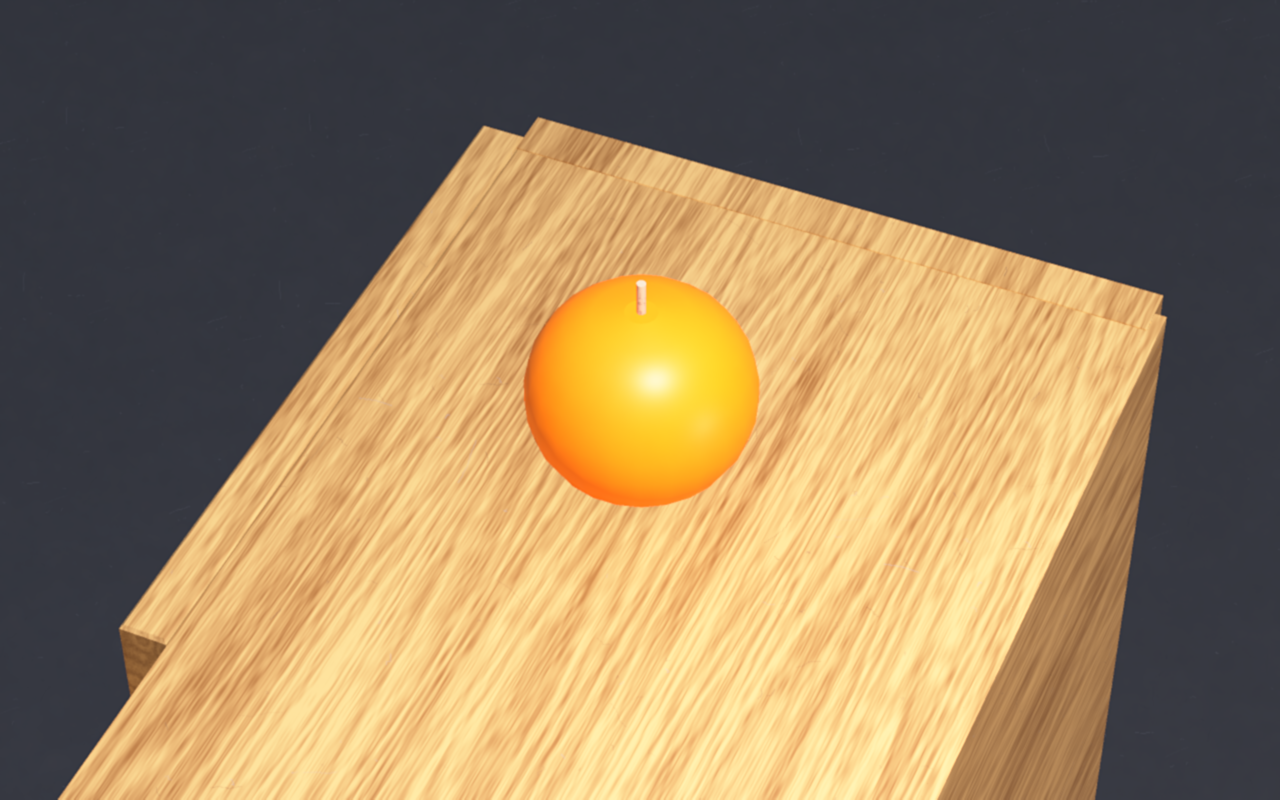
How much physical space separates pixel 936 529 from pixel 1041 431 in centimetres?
4.9

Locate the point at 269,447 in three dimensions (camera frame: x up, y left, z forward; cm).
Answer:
(-1.3, 10.3, 93.5)

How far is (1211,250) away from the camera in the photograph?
2749 millimetres

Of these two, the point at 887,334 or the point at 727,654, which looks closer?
the point at 727,654

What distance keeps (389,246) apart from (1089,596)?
5.932 feet

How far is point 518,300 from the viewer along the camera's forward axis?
3.204 ft

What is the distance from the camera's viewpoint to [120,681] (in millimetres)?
2428

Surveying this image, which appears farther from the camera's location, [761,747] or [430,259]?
[430,259]

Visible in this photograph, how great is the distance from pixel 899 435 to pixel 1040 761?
119 mm

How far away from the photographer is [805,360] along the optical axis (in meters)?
0.959

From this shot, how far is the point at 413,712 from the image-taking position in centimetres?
86.8

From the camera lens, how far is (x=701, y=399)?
2.893ft

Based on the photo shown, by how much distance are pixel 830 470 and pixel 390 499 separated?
12.1 centimetres

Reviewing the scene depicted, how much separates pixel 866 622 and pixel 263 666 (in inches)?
6.23

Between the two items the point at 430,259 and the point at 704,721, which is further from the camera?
the point at 430,259

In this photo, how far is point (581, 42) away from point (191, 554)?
2.065 m

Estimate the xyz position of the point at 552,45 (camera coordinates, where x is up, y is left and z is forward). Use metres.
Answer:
(0.308, 0.076, 2.937)

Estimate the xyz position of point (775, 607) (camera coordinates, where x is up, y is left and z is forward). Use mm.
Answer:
(-55, -36, 893)

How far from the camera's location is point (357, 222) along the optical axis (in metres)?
2.775

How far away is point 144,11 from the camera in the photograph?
297.2 centimetres

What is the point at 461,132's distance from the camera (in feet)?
9.368
